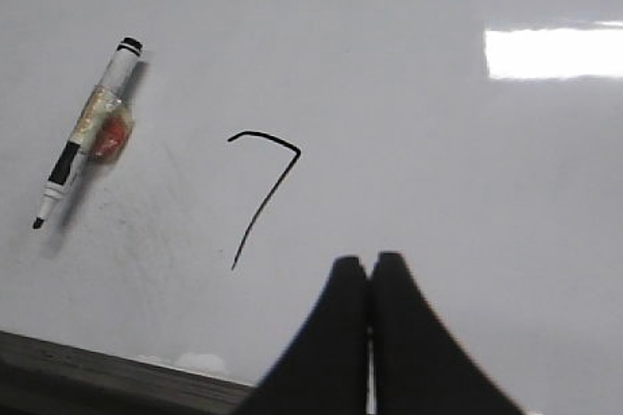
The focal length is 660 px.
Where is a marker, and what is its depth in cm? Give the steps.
Position in the image: (103, 101)
Opposite edges: (33, 228), (138, 40)
Span in pixels = √((138 − 33)² + (228 − 40)²) = 215 px
True span ≈ 13.8 cm
Depth = focal length × true span ÷ span in pixels = 660 × 13.8 ÷ 215 = 42.4 cm
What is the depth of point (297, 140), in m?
0.407
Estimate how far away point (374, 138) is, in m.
0.391
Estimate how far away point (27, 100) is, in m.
0.487
